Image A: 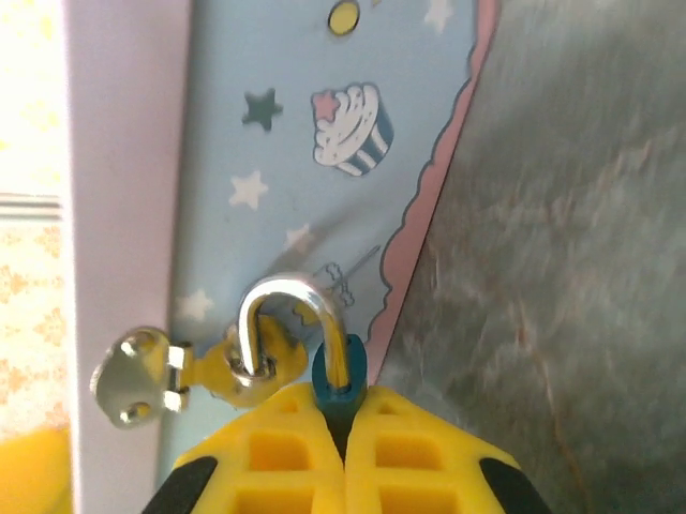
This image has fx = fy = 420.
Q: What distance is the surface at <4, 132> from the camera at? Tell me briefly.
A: Close to 20.3 in.
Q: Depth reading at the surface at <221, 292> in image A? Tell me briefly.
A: 3.3 in or so.
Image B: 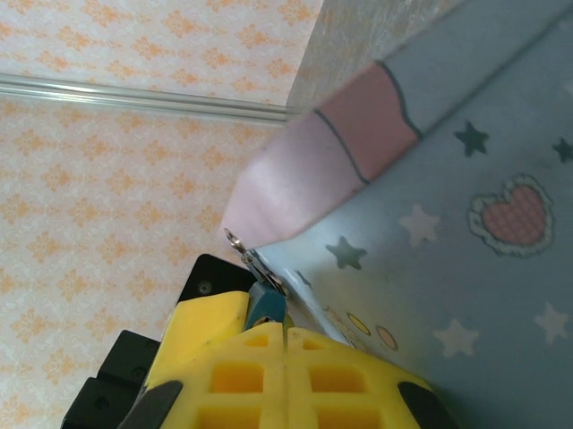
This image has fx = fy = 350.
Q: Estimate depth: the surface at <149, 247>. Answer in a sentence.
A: Its depth is about 27.7 in.
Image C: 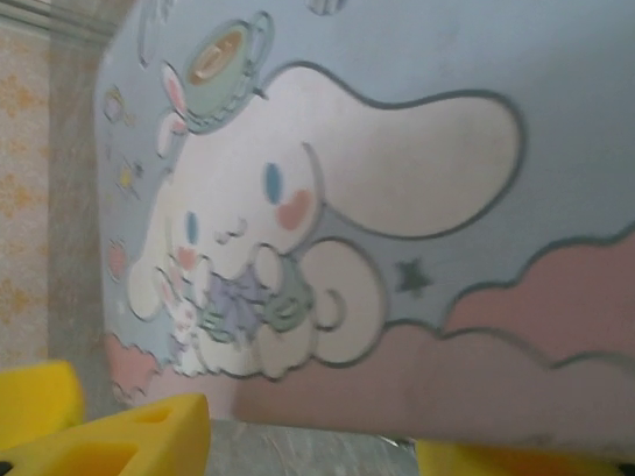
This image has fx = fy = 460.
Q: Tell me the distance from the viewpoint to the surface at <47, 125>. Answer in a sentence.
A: I'd estimate 25.4 in.
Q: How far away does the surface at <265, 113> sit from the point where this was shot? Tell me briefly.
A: 3.5 in from the camera.
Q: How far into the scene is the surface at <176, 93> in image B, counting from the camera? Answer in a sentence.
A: The depth is 30.4 in.
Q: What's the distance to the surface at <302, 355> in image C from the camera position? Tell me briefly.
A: About 3.1 in.
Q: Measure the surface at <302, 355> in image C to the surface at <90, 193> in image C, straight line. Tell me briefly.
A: roughly 16.6 in
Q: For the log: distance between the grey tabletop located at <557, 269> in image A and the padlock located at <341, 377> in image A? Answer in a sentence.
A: I get 1.8 in.
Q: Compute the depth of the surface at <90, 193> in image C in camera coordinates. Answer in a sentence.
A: The camera is 17.1 in from the surface at <90, 193> in image C.
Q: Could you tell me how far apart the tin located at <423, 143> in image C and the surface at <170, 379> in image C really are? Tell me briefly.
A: Around 3.6 in.
